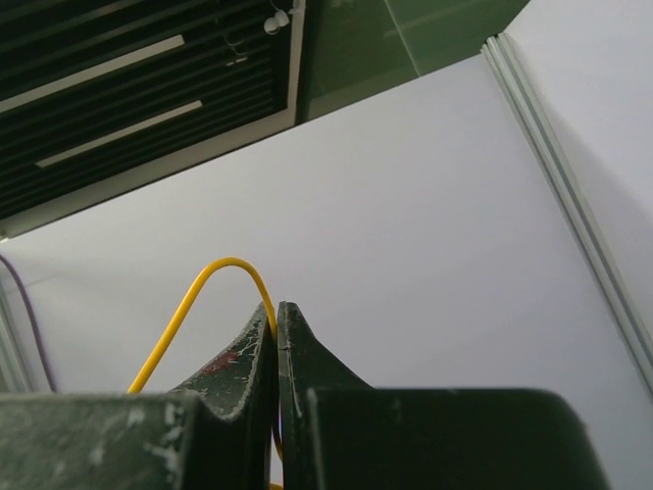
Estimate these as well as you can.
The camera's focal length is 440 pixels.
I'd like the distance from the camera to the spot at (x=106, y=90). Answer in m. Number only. 2.266
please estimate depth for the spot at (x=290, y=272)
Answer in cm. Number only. 77.7
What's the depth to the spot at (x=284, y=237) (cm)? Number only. 78.2
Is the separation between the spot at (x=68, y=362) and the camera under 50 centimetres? No
